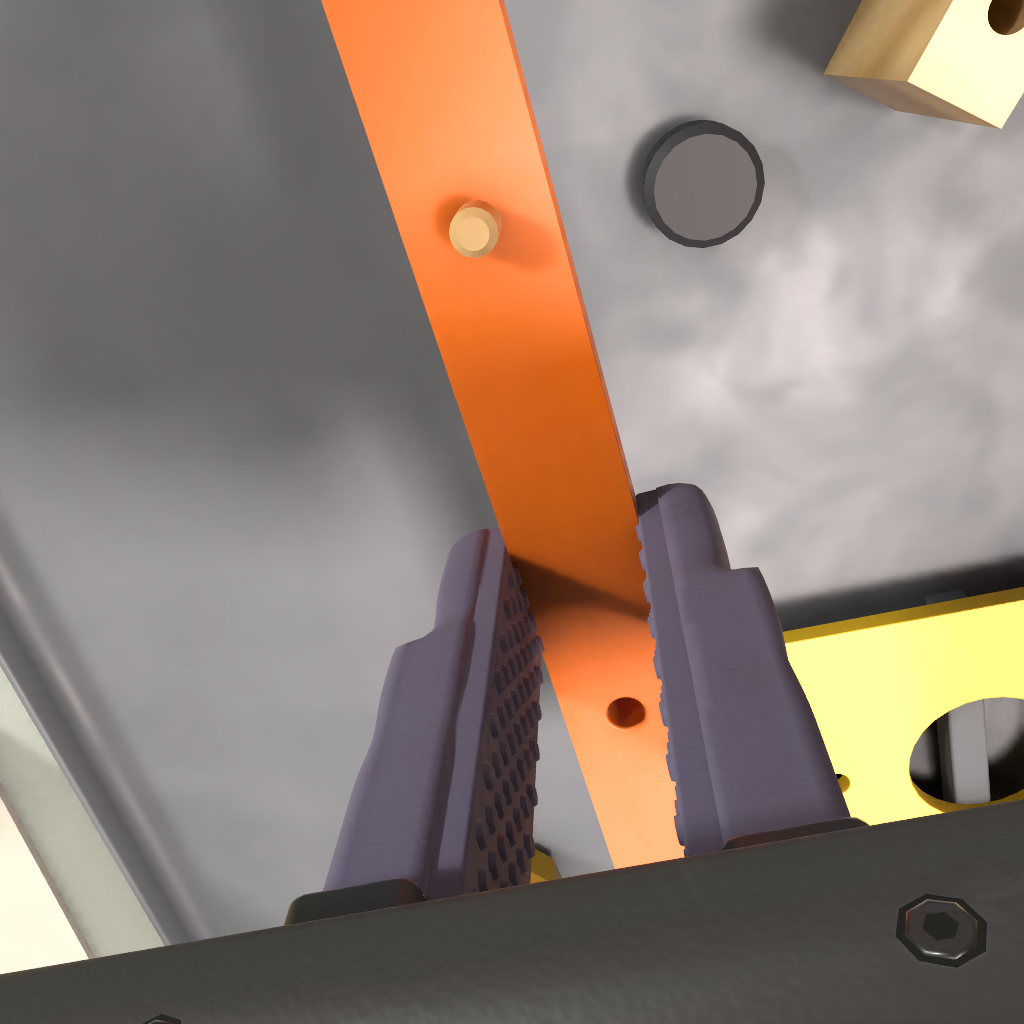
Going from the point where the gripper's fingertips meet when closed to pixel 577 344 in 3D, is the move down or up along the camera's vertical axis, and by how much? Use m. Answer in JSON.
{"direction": "up", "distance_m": 0.030}

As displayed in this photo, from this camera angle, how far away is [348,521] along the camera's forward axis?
0.846 ft

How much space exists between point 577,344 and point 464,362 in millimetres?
16

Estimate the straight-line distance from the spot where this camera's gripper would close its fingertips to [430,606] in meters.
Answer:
0.123

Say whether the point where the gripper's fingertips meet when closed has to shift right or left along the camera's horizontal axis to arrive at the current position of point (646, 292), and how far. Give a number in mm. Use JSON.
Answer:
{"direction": "right", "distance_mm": 20}

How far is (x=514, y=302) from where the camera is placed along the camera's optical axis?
125 mm

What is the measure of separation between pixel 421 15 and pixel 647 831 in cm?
13.0

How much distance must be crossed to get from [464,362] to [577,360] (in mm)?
15

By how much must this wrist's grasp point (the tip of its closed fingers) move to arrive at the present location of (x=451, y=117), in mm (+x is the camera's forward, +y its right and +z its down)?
(-36, -20, -56)

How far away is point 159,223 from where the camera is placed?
0.226 metres

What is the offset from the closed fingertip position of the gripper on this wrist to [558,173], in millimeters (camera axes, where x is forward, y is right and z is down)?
(64, -2, -85)

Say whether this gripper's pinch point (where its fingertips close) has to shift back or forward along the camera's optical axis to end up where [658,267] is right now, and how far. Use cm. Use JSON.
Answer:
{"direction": "forward", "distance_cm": 7.2}

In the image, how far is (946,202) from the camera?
0.215m

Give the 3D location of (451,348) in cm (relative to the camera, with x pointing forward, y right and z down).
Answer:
(12.9, -0.8, -2.2)

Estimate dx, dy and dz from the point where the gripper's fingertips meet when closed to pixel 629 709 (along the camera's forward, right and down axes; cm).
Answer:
(0.7, 0.8, 2.5)

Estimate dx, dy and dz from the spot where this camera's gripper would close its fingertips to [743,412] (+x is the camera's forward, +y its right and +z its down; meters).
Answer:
(0.087, 0.046, -0.033)

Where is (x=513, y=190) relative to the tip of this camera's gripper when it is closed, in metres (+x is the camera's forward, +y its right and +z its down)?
(-0.033, -0.012, -0.048)

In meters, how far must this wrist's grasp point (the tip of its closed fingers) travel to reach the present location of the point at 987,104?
0.099

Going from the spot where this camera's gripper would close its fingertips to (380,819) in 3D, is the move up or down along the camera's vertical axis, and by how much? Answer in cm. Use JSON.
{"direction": "down", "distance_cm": 2.3}

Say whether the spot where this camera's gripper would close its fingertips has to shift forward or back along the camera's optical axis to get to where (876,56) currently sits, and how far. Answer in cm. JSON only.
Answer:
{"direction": "forward", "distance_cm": 2.2}
